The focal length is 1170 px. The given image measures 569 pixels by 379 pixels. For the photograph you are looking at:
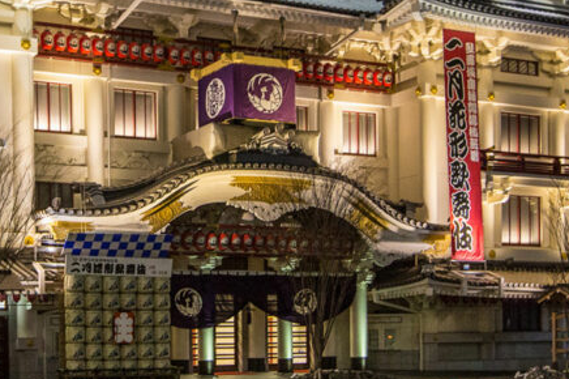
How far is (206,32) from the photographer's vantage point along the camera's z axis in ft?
121

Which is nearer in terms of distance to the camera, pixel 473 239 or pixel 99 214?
pixel 99 214

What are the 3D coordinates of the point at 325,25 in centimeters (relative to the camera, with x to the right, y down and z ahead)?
(132, -526, 3763)

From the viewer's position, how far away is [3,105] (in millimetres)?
30861

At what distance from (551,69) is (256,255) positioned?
13879 mm

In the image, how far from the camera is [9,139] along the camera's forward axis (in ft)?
101

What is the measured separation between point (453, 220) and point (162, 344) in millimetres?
11262

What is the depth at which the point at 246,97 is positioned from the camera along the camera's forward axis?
33518mm

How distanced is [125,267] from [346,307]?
27.8 ft

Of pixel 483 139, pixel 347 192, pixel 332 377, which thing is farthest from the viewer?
pixel 483 139

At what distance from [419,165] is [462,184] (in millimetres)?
1703

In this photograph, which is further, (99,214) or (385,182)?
(385,182)

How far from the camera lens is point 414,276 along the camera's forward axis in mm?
37050

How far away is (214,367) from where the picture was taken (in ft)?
123

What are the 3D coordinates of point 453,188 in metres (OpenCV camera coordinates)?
(5.32, -0.05, 38.18)

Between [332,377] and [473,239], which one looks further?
[473,239]

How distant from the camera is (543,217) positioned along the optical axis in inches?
1649

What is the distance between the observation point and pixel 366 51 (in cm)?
3990

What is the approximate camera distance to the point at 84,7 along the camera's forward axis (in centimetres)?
3378

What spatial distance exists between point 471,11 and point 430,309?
985 cm

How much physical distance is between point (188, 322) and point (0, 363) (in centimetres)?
562

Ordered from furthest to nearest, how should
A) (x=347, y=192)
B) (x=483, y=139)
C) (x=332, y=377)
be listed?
(x=483, y=139) → (x=347, y=192) → (x=332, y=377)

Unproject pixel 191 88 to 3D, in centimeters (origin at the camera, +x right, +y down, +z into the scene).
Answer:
(-290, -315, 3625)
